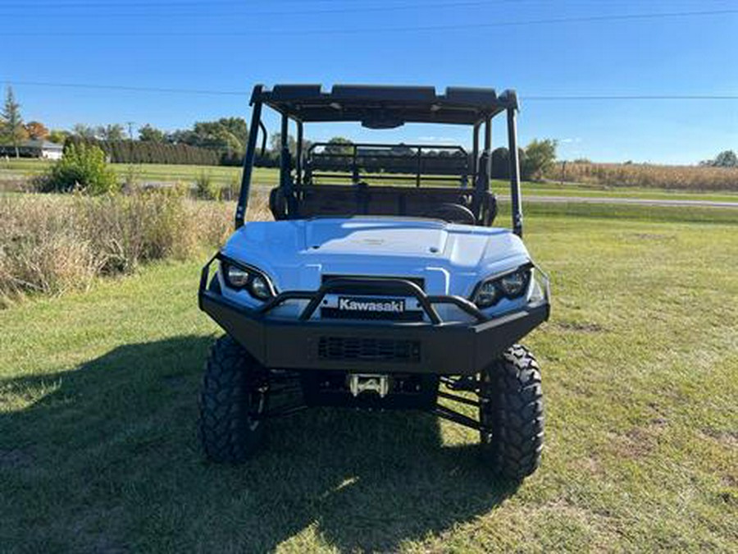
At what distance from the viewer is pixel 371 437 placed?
3.31 metres

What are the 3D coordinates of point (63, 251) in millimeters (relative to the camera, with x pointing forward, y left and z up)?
(6469, 3288, 274)

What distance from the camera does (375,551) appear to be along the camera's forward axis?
7.86ft

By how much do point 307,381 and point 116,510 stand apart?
99cm

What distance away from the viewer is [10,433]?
3.30m

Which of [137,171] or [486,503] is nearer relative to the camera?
[486,503]

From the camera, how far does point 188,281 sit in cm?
730

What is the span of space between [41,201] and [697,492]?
328 inches

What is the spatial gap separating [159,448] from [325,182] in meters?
2.11

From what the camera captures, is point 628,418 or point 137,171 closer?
point 628,418

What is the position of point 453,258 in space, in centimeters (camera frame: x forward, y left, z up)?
(259, -36, 8)

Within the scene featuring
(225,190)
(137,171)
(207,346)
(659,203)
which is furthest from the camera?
(659,203)

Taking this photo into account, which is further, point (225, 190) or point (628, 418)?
point (225, 190)

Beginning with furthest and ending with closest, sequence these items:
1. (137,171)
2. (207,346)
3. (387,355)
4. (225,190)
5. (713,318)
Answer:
(225,190) > (137,171) > (713,318) > (207,346) > (387,355)

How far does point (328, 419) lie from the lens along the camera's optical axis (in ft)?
11.5

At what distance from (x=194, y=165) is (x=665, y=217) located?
158 feet

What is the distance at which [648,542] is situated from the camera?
2500 mm

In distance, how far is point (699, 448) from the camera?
10.9ft

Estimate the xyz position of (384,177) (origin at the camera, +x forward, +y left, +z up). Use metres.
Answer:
(4.27, -0.11, 0.70)

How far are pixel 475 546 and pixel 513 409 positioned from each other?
24.7 inches

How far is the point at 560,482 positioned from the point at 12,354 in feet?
13.0

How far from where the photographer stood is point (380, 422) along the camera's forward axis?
3.50 meters

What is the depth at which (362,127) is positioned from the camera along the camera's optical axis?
4031 mm
